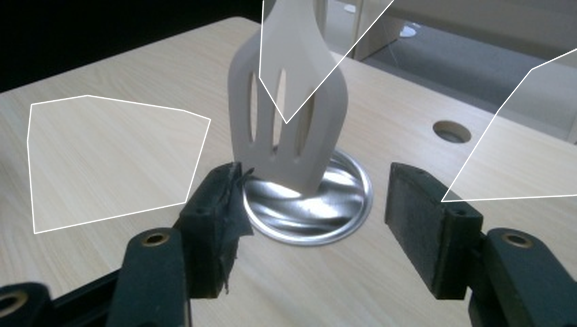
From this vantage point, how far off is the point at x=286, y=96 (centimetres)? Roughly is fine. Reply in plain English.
In this image, the depth of the point at x=286, y=96 is roughly 17 centimetres.
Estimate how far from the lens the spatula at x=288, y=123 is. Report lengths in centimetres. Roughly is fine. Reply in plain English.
The camera is separated from the spatula at x=288, y=123 by 18 centimetres.
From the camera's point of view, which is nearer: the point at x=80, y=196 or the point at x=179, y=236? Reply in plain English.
Between the point at x=80, y=196 and the point at x=179, y=236, the one closer to the camera is the point at x=179, y=236.
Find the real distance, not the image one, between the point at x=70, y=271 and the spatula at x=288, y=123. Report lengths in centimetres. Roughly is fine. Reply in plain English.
The distance separating the point at x=70, y=271 and the spatula at x=288, y=123 is roughly 24 centimetres.
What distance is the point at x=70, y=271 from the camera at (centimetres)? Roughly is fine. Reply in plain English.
In this image, the depth of the point at x=70, y=271 is roughly 26 centimetres.
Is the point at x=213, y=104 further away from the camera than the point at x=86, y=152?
yes
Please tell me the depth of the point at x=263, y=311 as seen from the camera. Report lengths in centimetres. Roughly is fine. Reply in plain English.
From the viewpoint of this photo, the point at x=263, y=311 is 24 centimetres away.
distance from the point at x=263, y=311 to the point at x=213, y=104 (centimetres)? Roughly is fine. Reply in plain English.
Taking depth into account, the point at x=263, y=311 and the point at x=213, y=104 are 30 centimetres apart.
